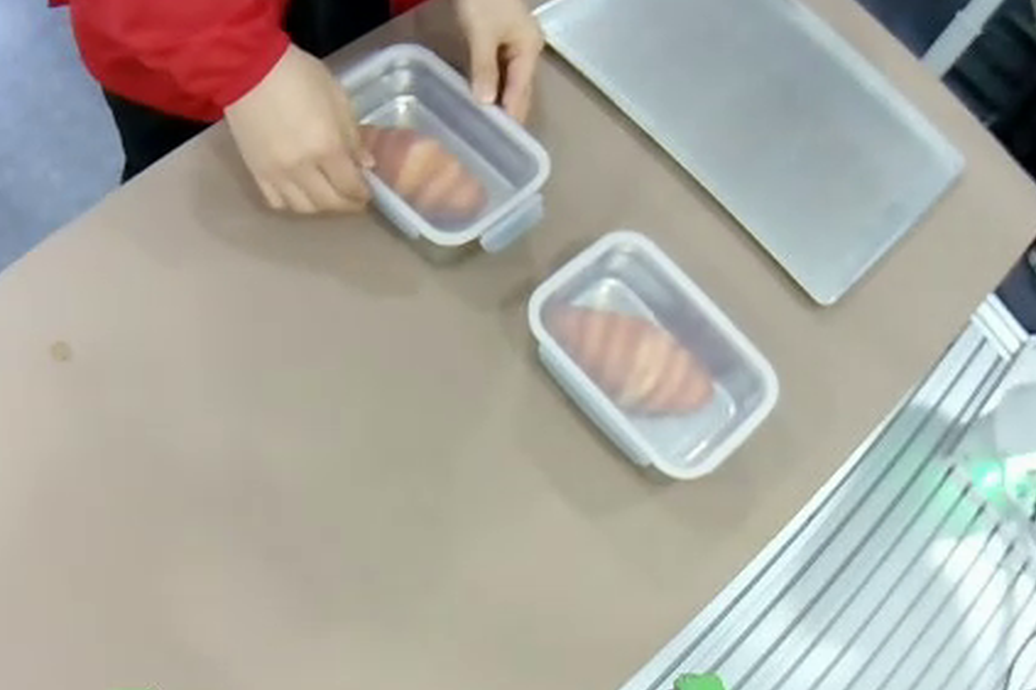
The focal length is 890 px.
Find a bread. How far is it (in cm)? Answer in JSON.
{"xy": [623, 351], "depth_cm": 68.5}
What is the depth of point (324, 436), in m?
0.689
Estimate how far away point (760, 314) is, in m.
0.744
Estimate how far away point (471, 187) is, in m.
0.749
